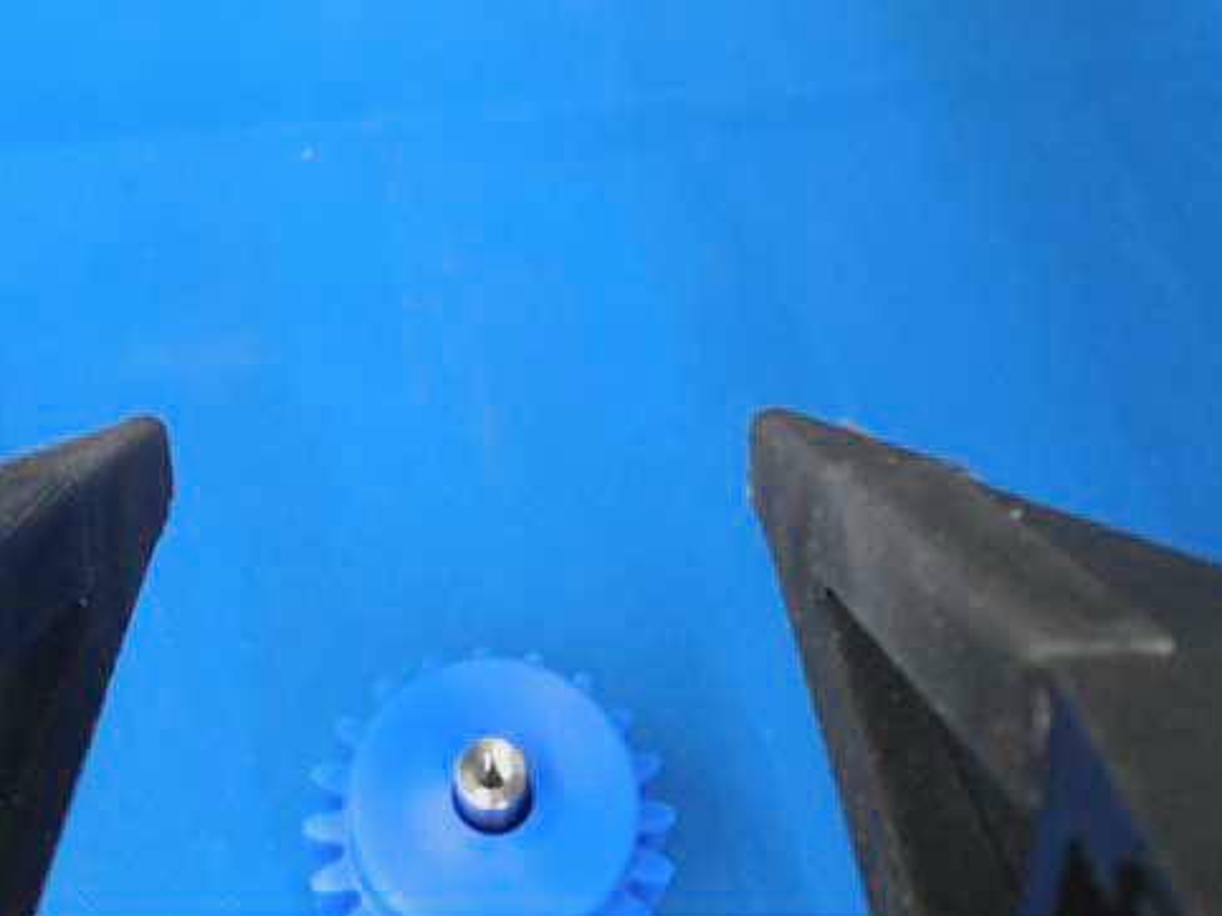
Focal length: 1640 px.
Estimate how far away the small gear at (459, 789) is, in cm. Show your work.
Physical size ~ 5.5 cm
Opposite edges: (320, 789), (648, 789)
Size in pixels = 648 - 320 = 328 px
Depth = focal length * physical size / size in pixels = 1640 * 5.5 / 328 = 27.5 cm
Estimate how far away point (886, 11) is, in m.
0.420
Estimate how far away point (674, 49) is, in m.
0.411
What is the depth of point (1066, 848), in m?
0.083
